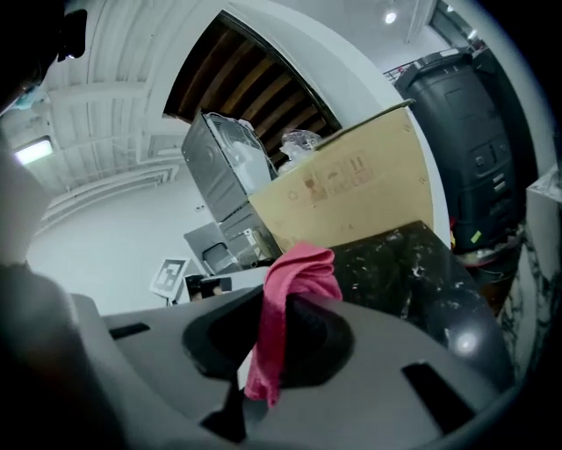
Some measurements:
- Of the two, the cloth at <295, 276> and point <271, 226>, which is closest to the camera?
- the cloth at <295, 276>
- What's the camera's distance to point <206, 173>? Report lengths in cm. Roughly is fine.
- ~95 cm
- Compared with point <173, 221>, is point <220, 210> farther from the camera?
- no
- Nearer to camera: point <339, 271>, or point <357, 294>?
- point <357, 294>
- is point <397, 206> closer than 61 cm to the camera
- yes
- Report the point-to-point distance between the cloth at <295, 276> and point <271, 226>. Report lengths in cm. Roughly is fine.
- ~38 cm
